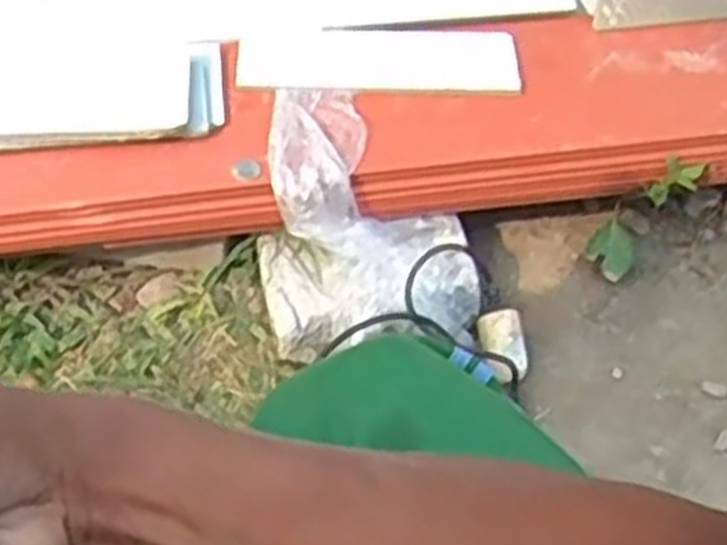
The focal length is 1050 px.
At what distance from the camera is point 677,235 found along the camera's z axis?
120.5 centimetres

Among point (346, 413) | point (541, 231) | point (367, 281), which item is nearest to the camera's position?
point (346, 413)

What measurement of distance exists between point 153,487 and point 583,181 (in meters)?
0.78

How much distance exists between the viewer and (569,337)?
1085 millimetres

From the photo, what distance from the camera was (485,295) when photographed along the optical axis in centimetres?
105.1

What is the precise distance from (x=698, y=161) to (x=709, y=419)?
25.7 cm

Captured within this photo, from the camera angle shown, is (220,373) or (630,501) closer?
(630,501)

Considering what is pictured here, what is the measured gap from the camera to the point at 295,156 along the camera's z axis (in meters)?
0.97

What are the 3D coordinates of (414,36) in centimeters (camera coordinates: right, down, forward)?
(5.6, -25.5, 112.9)

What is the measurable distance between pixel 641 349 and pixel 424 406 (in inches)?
24.89

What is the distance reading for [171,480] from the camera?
36.5 cm

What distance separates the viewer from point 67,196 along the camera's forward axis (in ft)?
3.13

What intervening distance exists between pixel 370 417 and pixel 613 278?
0.69 metres

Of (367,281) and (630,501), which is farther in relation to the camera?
(367,281)

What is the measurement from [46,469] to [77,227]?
2.134 feet

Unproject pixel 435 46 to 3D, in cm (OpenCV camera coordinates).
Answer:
(7.8, -24.5, 112.9)

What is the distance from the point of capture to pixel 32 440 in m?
0.34

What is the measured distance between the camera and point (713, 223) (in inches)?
48.31

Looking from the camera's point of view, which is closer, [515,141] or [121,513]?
[121,513]

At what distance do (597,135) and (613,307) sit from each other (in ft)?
0.64

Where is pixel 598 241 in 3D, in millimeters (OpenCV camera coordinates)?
(253, -34, 1133)

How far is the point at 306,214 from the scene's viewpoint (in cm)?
96.8

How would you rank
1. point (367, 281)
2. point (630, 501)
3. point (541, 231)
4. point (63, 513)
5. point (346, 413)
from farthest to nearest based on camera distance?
point (541, 231), point (367, 281), point (346, 413), point (630, 501), point (63, 513)
